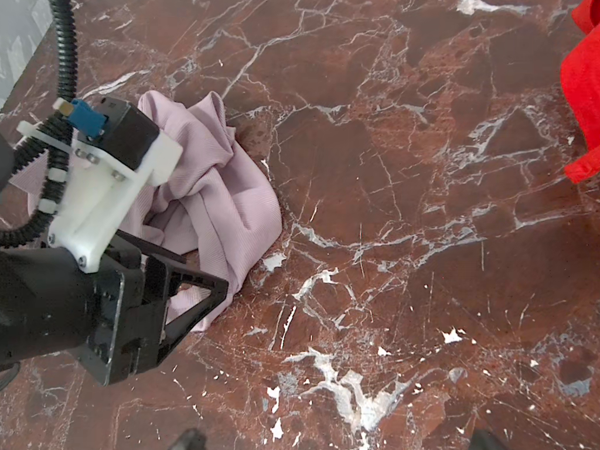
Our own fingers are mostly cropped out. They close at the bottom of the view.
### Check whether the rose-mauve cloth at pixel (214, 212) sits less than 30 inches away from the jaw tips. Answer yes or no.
yes

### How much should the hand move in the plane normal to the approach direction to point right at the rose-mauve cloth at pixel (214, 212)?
left 3.9 inches, then down 2.5 inches

